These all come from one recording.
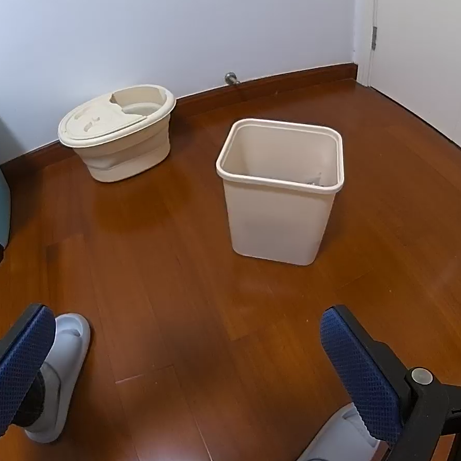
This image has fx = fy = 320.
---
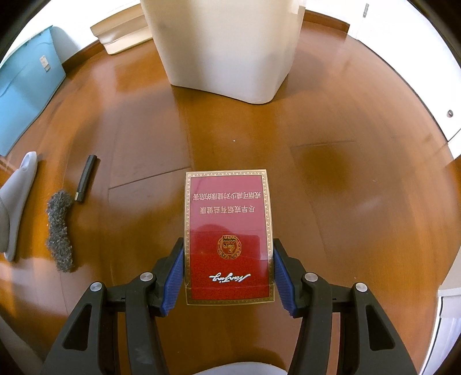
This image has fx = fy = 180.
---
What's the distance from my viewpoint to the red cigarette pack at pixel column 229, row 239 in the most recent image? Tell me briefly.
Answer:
Around 10.4 cm.
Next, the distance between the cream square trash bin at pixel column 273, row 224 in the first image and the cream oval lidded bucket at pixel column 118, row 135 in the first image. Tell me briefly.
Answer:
Straight line: 47.8 cm.
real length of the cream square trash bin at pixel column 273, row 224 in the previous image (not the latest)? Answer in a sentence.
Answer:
That's around 31.2 cm.
